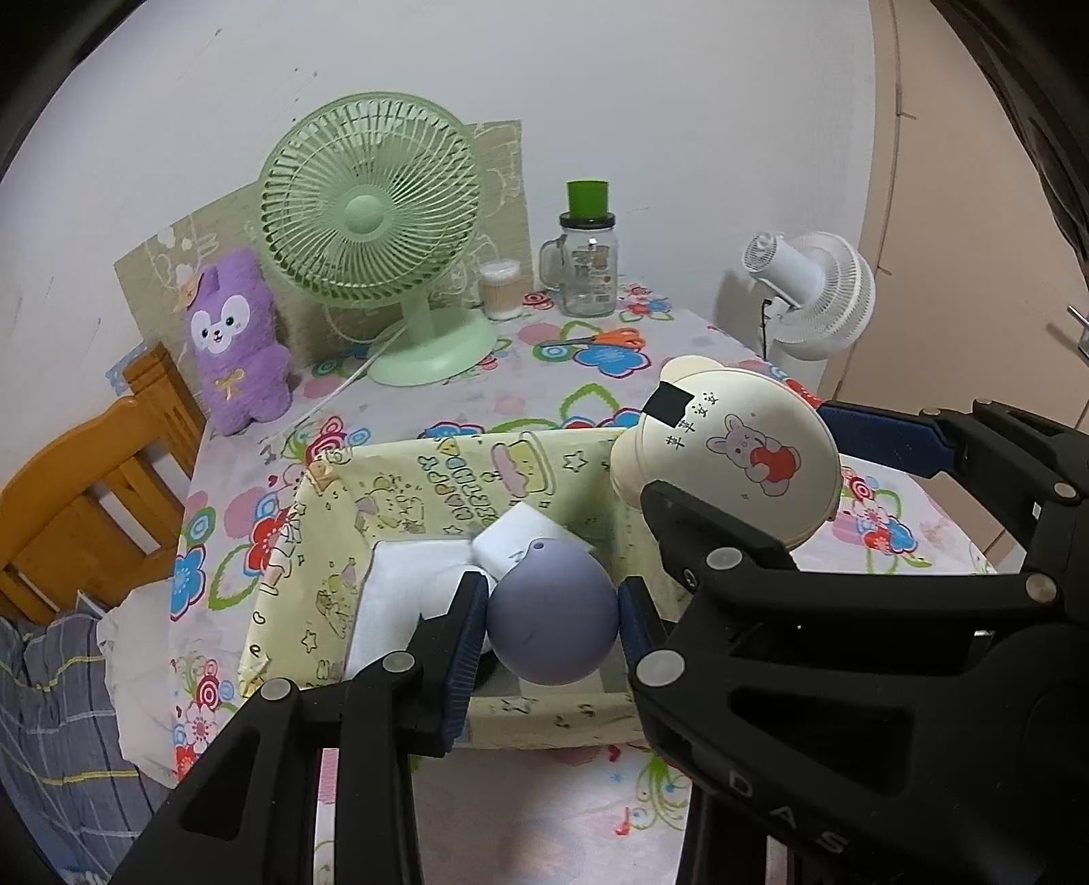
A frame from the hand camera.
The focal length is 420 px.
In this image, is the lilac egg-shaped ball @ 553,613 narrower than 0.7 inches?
no
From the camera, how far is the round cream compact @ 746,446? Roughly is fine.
approx. 13 centimetres
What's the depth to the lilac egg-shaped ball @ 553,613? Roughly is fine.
approx. 11 centimetres
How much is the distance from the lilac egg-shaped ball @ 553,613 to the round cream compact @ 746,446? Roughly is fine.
approx. 8 centimetres
